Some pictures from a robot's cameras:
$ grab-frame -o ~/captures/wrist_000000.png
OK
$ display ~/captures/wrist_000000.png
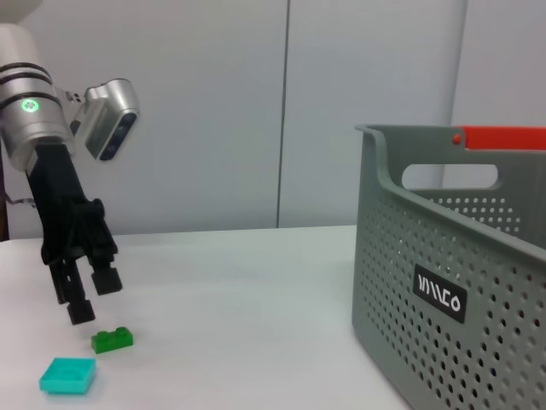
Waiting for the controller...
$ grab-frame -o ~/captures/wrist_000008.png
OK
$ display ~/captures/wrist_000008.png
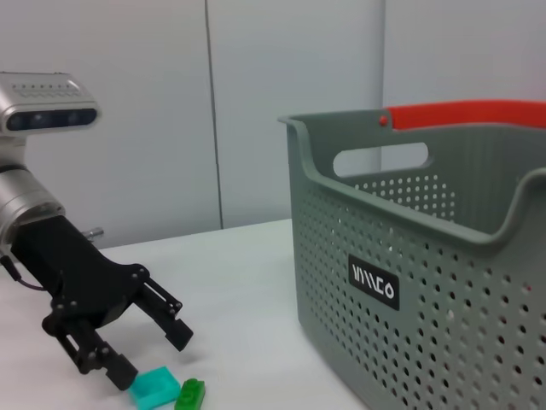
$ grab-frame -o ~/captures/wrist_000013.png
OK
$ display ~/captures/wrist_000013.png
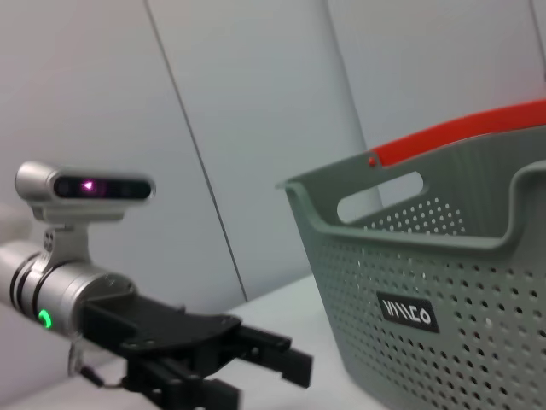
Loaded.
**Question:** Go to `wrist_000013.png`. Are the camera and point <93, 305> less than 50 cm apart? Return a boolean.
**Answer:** true

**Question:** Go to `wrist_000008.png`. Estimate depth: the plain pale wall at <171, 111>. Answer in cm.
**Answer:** 76.8 cm

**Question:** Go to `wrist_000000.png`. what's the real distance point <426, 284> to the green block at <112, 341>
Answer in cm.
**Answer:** 26.8 cm

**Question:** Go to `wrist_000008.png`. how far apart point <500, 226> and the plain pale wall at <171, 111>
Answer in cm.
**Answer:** 47.9 cm

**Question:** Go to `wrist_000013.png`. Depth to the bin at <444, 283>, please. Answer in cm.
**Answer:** 29.6 cm

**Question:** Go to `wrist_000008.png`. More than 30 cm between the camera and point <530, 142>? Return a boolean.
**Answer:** true

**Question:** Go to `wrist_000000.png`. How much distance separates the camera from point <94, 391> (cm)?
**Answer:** 39.5 cm

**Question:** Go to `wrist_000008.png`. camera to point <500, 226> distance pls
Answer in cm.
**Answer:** 54.3 cm

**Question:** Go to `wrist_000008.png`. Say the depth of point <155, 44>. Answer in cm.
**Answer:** 73.7 cm

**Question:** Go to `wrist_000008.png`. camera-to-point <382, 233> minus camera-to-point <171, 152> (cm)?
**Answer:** -47.6 cm

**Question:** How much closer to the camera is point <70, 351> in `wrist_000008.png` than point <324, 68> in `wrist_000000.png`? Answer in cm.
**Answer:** 41.8 cm

